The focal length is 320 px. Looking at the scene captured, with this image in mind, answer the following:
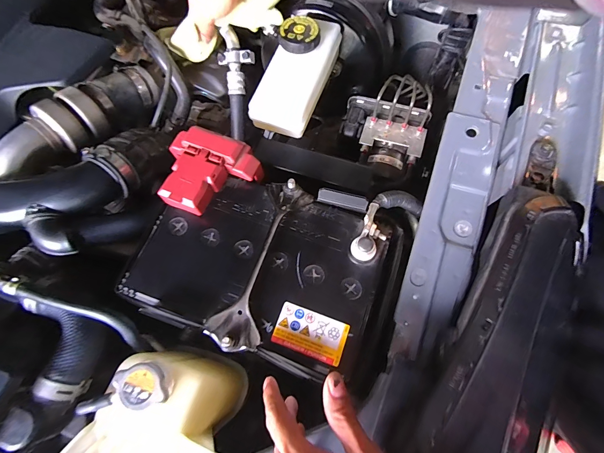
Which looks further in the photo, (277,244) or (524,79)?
(524,79)

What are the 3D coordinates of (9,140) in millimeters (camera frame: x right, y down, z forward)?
(-376, -110, 407)

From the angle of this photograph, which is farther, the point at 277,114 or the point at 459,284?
the point at 277,114

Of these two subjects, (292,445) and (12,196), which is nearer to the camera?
(292,445)

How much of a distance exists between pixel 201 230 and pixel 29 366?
0.25 meters

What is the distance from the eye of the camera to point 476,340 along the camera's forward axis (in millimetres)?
250

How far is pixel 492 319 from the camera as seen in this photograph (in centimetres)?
25.1

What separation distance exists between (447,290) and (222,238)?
0.25 meters

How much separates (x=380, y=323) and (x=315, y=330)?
10.1 centimetres

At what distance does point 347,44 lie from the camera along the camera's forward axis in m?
0.51

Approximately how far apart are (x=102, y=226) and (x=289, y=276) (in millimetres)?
285

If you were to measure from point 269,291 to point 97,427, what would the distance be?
0.23 metres

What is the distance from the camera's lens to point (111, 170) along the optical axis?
1.274 feet

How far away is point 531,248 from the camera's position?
0.27 meters

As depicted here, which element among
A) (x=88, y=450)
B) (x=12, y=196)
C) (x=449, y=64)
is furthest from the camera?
(x=449, y=64)

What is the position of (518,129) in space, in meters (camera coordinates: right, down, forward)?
(0.242, -0.109, 0.353)

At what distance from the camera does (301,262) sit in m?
0.34

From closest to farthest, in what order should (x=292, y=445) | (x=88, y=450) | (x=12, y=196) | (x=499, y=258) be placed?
(x=292, y=445)
(x=499, y=258)
(x=88, y=450)
(x=12, y=196)

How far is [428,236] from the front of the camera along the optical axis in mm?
347

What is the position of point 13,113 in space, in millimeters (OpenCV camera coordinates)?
(-404, -158, 443)

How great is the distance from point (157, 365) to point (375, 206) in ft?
0.94

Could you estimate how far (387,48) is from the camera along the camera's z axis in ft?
1.71

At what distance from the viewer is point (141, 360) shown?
0.33m
